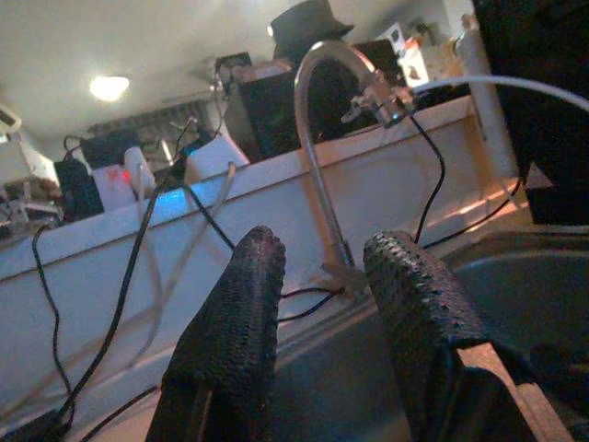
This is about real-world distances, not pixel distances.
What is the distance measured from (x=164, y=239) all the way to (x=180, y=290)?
73 mm

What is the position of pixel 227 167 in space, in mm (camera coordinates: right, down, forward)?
(-95, -74, 491)

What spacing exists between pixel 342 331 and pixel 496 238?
12.00 inches

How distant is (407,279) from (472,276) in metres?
0.532

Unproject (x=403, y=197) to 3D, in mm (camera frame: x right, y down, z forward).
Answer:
(179, -45, 647)

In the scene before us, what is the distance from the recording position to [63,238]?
0.436 m

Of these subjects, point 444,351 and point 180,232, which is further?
point 180,232

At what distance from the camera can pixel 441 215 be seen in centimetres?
68.5

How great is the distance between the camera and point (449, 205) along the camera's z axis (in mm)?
689

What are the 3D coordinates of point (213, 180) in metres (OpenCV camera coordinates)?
(-0.115, -0.058, 0.495)

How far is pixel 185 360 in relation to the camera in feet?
0.209

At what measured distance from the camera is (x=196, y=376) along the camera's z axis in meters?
0.060

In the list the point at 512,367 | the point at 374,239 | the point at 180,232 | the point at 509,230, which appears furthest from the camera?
the point at 509,230

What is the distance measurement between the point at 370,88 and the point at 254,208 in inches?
10.43

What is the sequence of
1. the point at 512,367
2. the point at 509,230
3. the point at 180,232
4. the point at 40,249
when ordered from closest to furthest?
the point at 512,367 < the point at 40,249 < the point at 180,232 < the point at 509,230

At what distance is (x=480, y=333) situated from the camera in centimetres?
6.3

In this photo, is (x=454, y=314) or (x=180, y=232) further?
(x=180, y=232)

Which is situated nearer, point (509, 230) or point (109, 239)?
point (109, 239)

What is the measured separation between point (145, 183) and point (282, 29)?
0.451 metres

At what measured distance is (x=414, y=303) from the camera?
0.238 feet

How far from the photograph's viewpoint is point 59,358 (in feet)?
1.480

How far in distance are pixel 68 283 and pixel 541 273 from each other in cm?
61.8

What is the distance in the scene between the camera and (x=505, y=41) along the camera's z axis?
0.517 m
